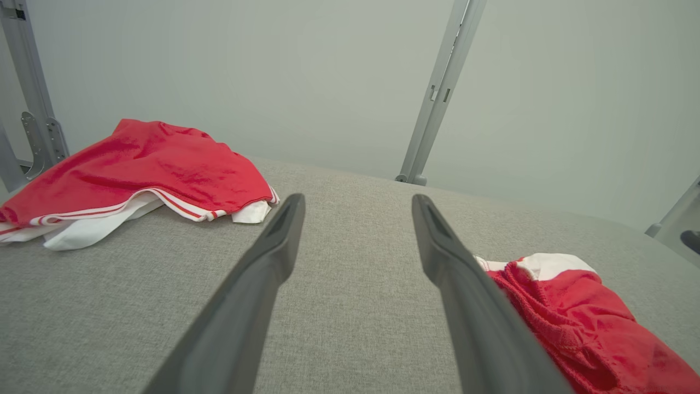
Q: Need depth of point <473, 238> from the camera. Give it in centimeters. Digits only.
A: 33.3
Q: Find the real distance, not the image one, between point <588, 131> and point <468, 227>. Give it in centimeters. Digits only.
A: 59.6
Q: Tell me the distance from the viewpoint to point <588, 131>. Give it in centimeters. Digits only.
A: 67.4
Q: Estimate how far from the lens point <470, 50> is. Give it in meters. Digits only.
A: 0.566
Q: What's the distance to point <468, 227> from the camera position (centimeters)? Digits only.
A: 35.5
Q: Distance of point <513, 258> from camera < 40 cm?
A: Yes.
